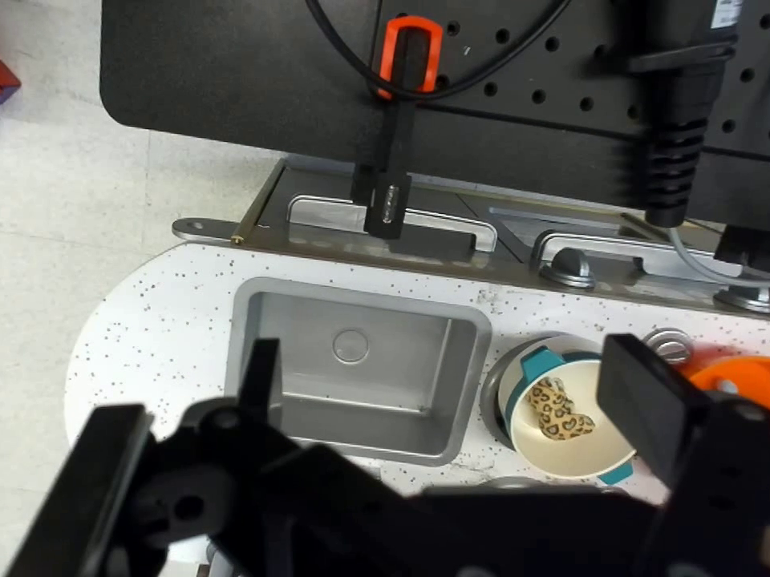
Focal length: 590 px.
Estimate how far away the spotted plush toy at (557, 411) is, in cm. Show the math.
Real size ≈ 3.9 cm
Opposite edges: (540, 426), (571, 401)
Size in pixels = √((571 - 540)² + (426 - 401)²) = 40 px
Distance from the camera = focal length · real size / size in pixels = 590 · 3.9 / 40 = 57.5 cm
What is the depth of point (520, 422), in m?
0.59
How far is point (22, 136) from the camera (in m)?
1.17
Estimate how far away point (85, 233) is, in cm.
123.3
